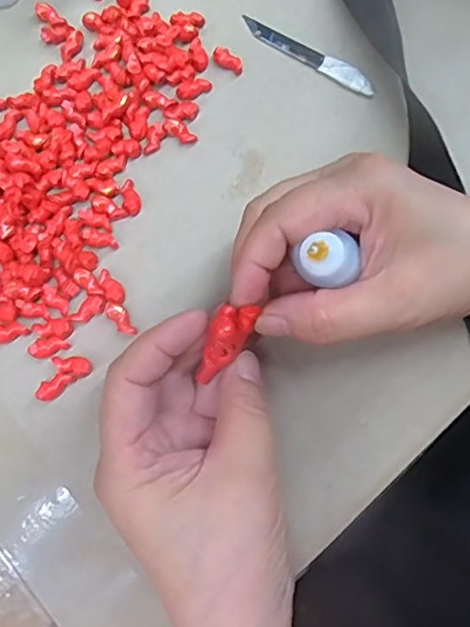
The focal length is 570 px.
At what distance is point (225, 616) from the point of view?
0.20 meters

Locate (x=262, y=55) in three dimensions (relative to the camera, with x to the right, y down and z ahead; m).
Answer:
(0.015, -0.142, 0.302)

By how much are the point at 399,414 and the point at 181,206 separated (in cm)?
14.5

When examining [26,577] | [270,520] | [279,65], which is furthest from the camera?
[279,65]

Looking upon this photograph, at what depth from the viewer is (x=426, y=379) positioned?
0.912 ft

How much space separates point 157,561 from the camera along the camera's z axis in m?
0.20

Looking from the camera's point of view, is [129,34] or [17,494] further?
[129,34]

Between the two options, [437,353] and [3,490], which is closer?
[3,490]

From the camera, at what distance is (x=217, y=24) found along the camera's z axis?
0.31 m

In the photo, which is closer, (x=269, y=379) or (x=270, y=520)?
(x=270, y=520)

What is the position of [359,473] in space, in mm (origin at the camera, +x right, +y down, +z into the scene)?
(56, 72, 267)

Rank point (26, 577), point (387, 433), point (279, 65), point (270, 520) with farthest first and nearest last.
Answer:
point (279, 65) > point (387, 433) > point (26, 577) > point (270, 520)

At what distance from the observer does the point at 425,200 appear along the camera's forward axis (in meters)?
0.21

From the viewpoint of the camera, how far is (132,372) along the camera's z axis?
0.21 m

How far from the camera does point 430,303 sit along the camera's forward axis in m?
0.21

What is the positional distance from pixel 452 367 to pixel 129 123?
0.656 ft

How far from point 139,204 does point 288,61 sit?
11.6 centimetres

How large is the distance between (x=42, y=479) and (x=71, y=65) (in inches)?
8.22

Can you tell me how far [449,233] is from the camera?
20.8 cm

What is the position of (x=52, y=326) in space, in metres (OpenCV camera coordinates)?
(-0.085, 0.006, 0.260)

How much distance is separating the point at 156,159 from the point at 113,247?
0.05 meters

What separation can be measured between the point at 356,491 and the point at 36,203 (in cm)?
20.1

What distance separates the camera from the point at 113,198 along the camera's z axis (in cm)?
27.9
